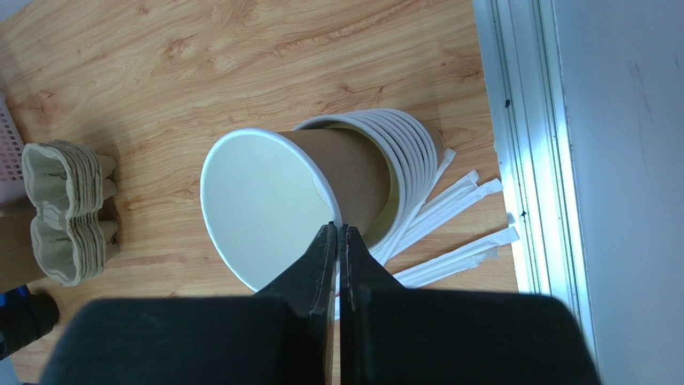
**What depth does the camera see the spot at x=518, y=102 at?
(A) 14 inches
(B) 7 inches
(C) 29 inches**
(A)

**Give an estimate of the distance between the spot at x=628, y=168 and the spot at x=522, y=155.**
3 inches

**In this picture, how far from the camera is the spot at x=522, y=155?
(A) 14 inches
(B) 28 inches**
(A)

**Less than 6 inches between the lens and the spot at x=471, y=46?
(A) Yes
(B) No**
(B)

